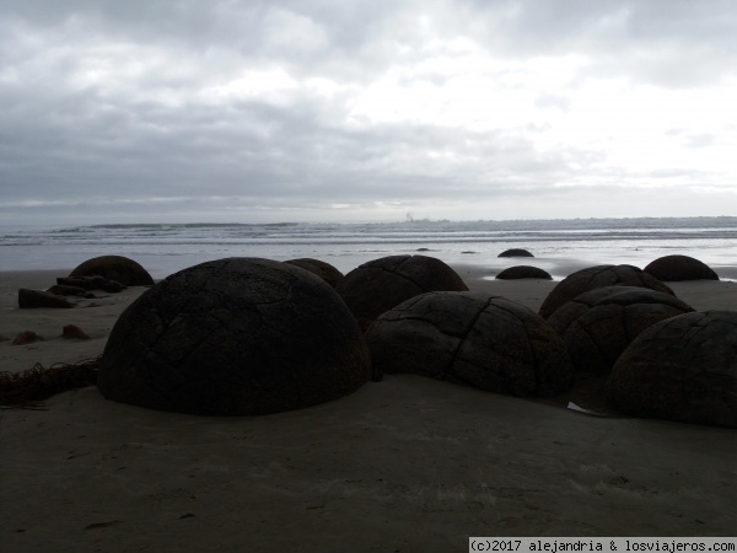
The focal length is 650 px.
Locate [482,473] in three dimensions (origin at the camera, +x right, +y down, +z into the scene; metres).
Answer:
(0.59, 1.02, 3.34)

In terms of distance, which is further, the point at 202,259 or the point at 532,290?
the point at 202,259

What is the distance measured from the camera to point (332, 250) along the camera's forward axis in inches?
1142

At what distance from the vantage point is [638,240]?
35688 mm

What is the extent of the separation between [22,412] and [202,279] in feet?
4.84

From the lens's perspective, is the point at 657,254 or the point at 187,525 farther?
the point at 657,254

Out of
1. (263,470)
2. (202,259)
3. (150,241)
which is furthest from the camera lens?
(150,241)

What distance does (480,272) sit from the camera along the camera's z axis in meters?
18.0

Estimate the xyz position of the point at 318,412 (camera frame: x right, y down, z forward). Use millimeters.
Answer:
(-331, 904, 4305)

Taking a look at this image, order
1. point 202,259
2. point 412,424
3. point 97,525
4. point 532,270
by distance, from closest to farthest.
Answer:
1. point 97,525
2. point 412,424
3. point 532,270
4. point 202,259

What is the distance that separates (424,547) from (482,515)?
38 cm

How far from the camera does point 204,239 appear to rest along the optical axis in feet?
137

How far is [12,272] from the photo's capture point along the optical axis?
1914 centimetres

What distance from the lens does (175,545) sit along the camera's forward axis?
2.61m

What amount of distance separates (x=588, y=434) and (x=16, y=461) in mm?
3333

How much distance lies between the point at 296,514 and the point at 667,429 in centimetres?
256

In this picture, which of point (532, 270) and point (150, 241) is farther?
point (150, 241)

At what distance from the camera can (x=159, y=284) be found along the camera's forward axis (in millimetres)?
4844

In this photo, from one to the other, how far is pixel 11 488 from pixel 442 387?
9.33 ft

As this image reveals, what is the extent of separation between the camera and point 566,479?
10.8 ft

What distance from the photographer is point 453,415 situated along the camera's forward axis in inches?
168

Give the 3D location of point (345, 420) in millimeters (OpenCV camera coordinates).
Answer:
(-146, 926, 4145)

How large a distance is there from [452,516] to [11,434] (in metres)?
2.78
